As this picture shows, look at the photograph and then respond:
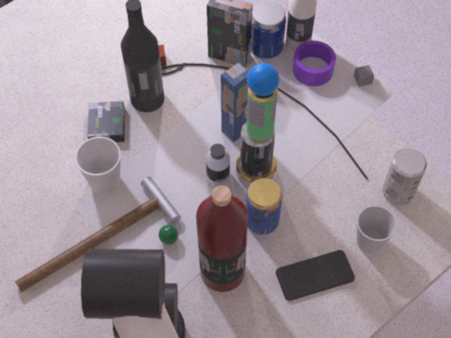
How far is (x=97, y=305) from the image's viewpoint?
1.012 metres

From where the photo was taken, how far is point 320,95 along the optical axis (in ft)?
5.633

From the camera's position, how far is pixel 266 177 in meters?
1.568

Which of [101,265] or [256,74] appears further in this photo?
[256,74]

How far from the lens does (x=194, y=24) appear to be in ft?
5.985

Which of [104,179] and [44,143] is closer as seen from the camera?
[104,179]

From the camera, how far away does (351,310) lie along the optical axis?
1.459 metres

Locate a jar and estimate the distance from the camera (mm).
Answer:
(268,29), 1685 mm

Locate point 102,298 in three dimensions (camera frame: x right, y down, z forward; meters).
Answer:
(-0.161, 0.170, 1.009)

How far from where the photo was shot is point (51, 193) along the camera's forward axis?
5.216 feet

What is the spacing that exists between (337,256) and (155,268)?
58.5 cm

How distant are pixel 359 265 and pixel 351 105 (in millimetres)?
384

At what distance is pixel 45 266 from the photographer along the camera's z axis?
58.19 inches

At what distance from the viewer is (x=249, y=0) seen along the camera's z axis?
111.17 inches

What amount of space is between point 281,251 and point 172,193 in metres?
0.257

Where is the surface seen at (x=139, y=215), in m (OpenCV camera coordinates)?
(-0.171, 0.092, 1.539)

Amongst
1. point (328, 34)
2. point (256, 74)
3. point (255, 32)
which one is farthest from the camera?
point (328, 34)

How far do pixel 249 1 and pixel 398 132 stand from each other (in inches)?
29.52
